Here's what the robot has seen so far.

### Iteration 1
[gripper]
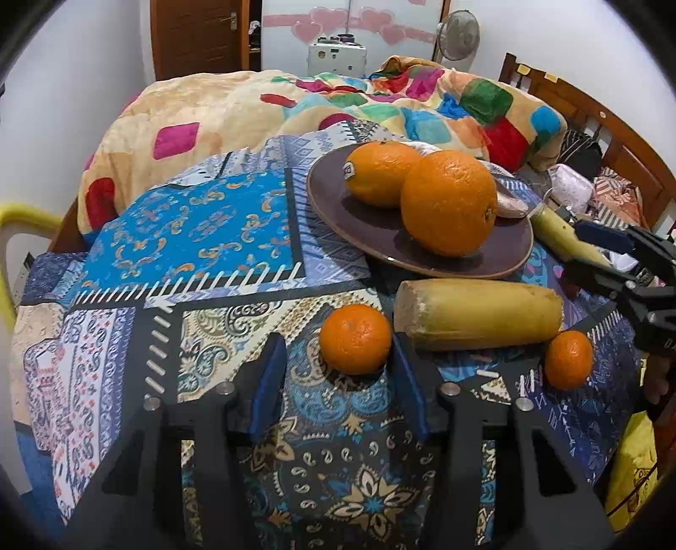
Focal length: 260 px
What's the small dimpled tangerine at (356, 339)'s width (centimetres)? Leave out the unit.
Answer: 3.2

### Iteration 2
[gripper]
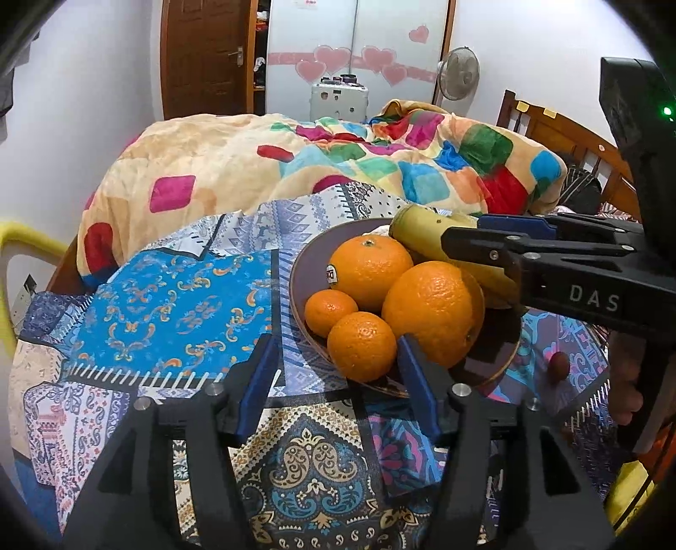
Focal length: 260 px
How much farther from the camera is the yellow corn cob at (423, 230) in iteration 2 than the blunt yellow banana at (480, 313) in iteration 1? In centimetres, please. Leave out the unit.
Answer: 6.1
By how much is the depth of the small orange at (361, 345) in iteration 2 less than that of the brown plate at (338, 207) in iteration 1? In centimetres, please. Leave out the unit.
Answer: 6.4
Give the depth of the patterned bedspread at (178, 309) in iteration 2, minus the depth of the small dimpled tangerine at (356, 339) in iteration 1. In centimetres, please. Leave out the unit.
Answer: 7.6
